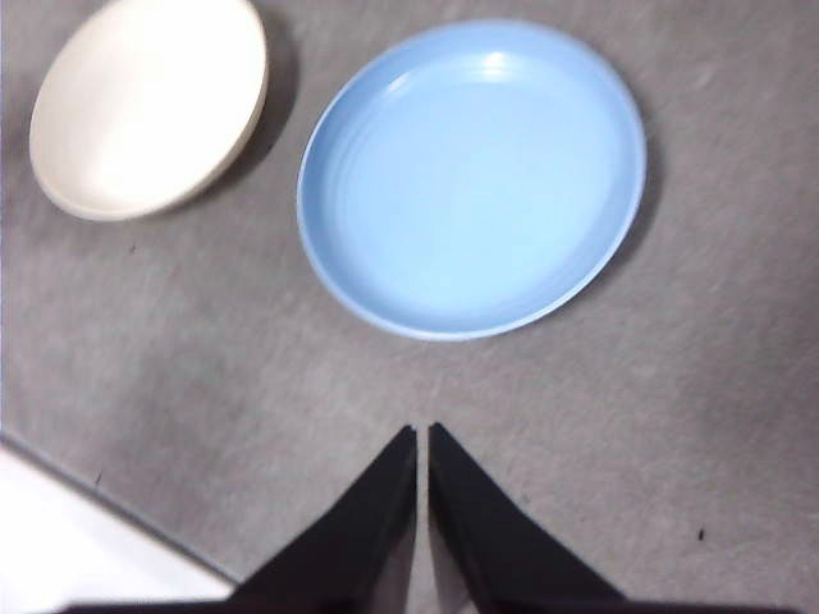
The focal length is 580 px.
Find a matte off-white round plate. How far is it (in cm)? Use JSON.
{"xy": [151, 96], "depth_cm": 43.9}
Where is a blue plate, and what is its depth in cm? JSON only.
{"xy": [474, 173], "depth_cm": 35.2}
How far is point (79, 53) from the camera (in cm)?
45.6
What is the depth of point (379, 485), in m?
0.094
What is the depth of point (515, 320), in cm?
30.6
